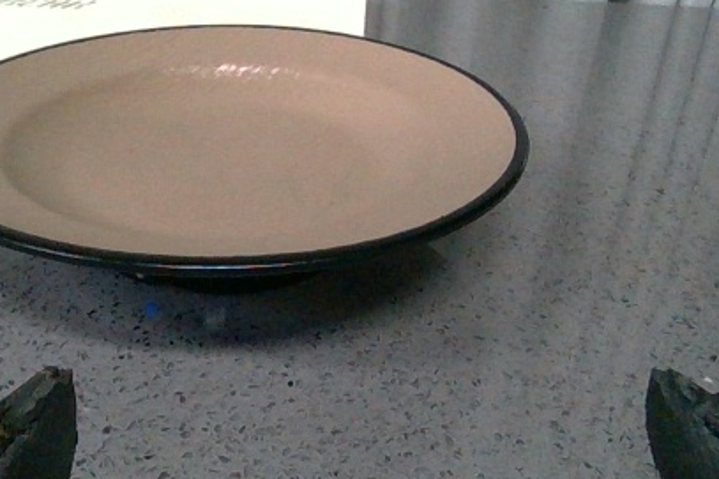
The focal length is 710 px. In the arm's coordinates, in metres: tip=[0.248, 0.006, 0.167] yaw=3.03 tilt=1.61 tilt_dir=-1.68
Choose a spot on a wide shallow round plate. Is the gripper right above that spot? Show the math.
Wide shallow round plate: pixel (211, 151)
Where the gripper would land: below the image
Gap right in the image ≈ -0.043 m
Gap up in the image ≈ 0.207 m
Image right, in the arm's axes = (cos(yaw), sin(yaw)) = (cos(3.03), sin(3.03)) = (-0.994, 0.111)
Image up, in the arm's axes = (-sin(yaw), cos(yaw)) = (-0.111, -0.994)
Move = gap right · image right + gap up · image up = -0.043 · (-0.994, 0.111) + 0.207 · (-0.111, -0.994) = (0.020, -0.211) m
New position = tip + move = (0.248, 0.006) + (0.020, -0.211) = (0.268, -0.205) m
Distance to move = √(0.020² + (-0.211)²) = 0.212 m
Lined up (within 0.02 m)? 0.212 ≥ 0.02, so no
